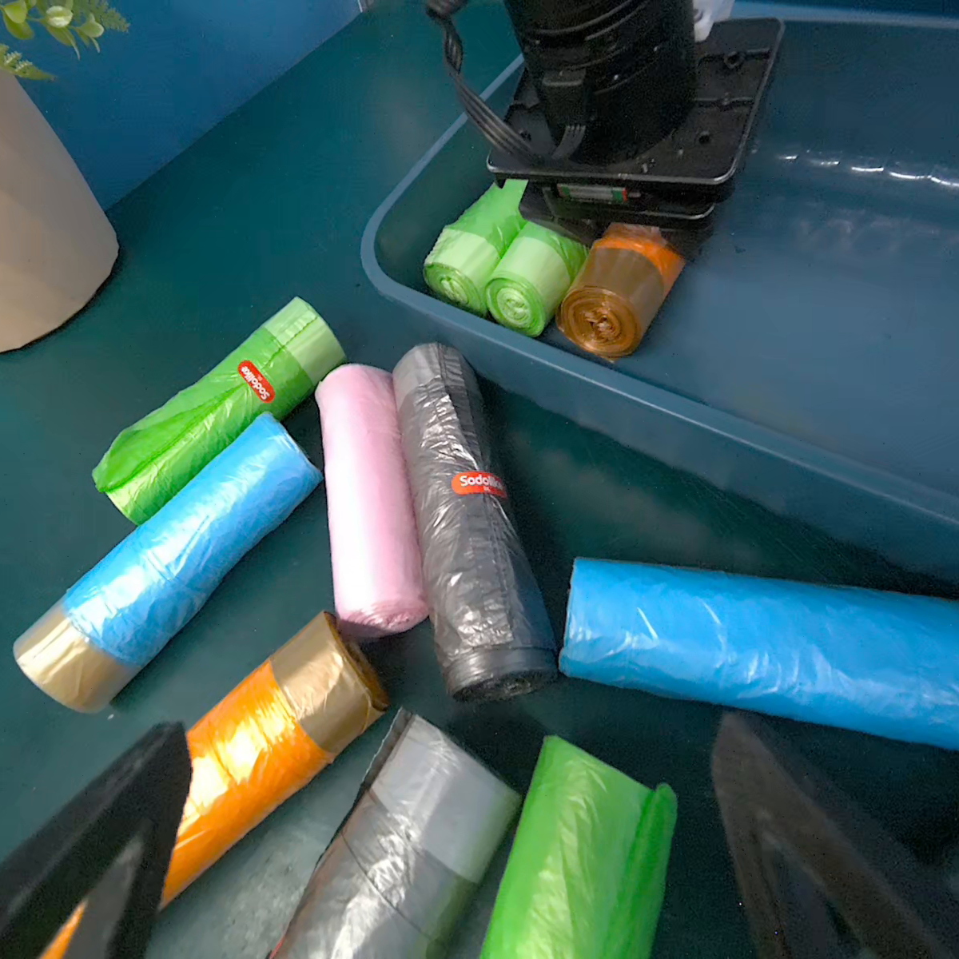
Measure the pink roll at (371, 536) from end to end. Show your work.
True size ≈ 13.5 cm
Opposite edges: (347, 365), (385, 634)
Size in pixels = sqrt((385 - 347)^2 + (634 - 365)^2) = 272 px
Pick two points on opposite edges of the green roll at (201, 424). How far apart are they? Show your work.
True size ≈ 14.8 cm
Opposite edges: (108, 496), (328, 327)
Size in pixels = sqrt((328 - 108)^2 + (496 - 327)^2) = 277 px
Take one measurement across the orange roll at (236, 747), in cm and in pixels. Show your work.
True size ≈ 4.4 cm
Opposite edges: (207, 713), (283, 801)
Size in pixels = sqrt((283 - 207)^2 + (801 - 713)^2) = 116 px
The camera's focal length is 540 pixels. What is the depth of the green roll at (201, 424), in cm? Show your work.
Depth = focal length * true size / size in pixels = 540 * 14.8 / 277 = 28.9 cm
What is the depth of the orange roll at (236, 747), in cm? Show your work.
Depth = focal length * true size / size in pixels = 540 * 4.4 / 116 = 20.5 cm
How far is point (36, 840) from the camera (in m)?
0.066
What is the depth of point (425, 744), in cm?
18.6
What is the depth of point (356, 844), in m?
0.178
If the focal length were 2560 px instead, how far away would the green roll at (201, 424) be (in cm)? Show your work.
Depth = focal length * true size / size in pixels = 2560 * 14.8 / 277 = 136.8 cm
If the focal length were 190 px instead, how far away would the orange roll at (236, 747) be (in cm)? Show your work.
Depth = focal length * true size / size in pixels = 190 * 4.4 / 116 = 7.2 cm
